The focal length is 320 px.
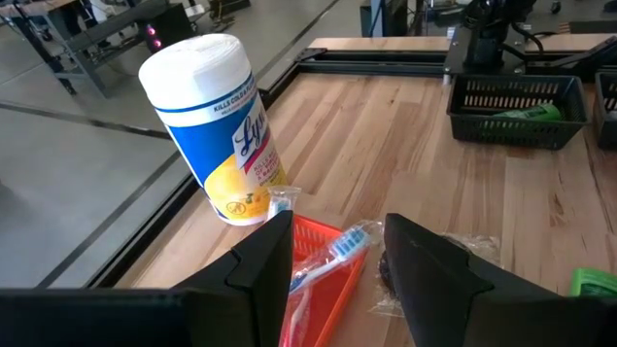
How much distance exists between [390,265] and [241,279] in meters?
0.06

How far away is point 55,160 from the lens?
2.29m

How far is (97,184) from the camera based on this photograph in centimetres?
198.5

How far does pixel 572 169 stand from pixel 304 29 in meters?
3.26

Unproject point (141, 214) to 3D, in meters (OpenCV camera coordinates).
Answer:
(-0.902, 0.221, 1.694)

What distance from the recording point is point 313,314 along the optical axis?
30.3cm

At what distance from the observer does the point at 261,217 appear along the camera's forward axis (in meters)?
0.41

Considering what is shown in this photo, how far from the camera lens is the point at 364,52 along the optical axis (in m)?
0.68

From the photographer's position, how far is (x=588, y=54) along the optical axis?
0.46 m

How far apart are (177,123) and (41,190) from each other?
93.55 inches

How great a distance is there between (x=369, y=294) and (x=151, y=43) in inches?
142.95

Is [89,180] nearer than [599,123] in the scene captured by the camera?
No

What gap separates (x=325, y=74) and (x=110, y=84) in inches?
130.66

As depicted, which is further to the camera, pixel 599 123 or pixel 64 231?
pixel 64 231

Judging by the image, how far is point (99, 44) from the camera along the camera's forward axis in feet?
10.19

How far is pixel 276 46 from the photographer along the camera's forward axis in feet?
10.11

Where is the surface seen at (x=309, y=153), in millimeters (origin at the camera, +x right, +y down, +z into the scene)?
(2, -32, 498)

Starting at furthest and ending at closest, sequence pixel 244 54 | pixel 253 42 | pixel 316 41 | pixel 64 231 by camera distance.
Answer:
pixel 253 42 > pixel 64 231 > pixel 316 41 > pixel 244 54

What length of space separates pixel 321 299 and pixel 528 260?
0.21 meters

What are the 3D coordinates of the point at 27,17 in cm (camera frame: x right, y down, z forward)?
(-210.3, -117.1, 236.6)

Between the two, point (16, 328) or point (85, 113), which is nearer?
point (16, 328)

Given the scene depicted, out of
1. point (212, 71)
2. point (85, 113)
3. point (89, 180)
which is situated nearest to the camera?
point (212, 71)

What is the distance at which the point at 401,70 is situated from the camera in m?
0.61
